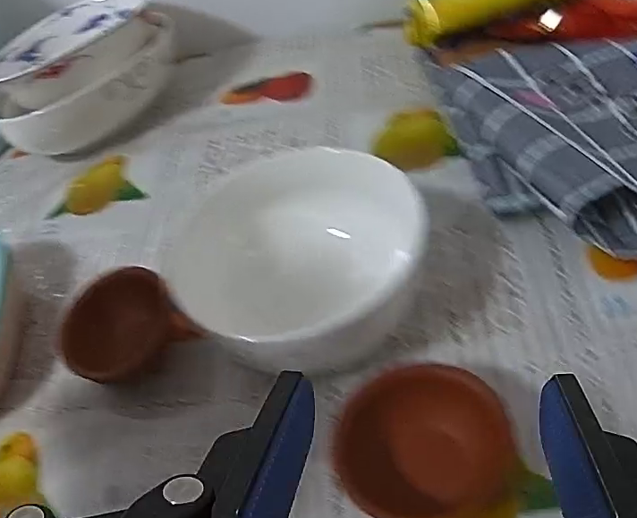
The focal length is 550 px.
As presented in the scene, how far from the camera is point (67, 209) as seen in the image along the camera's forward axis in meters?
0.401

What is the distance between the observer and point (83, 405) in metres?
0.281

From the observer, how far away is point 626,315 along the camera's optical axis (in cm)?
24.3

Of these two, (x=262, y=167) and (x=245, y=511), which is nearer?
(x=245, y=511)

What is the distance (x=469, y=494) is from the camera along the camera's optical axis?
0.649 feet

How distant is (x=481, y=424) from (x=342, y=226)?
0.422 feet

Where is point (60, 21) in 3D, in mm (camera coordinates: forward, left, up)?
(507, 288, 245)

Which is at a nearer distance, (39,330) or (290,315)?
(290,315)

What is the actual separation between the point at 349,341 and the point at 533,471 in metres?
0.096

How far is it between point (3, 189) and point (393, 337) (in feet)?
1.335

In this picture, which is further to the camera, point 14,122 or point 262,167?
point 14,122

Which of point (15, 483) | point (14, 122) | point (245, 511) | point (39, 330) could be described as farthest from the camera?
point (14, 122)

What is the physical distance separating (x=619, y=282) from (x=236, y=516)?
0.818ft

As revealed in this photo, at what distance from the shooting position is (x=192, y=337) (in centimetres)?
29.6

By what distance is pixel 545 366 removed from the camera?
23.9 cm

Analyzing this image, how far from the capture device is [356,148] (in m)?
0.377

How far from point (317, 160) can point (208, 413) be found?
141 mm

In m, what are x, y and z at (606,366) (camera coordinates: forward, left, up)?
(0.229, -0.132, -0.052)

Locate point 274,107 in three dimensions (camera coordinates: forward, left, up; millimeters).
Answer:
(443, 39, 123)

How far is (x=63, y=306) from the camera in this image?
0.337 meters

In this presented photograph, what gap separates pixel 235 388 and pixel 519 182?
189 mm

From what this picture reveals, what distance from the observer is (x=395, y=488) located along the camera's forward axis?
0.207m

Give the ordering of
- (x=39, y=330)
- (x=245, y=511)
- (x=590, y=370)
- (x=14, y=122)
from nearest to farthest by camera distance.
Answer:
1. (x=245, y=511)
2. (x=590, y=370)
3. (x=39, y=330)
4. (x=14, y=122)
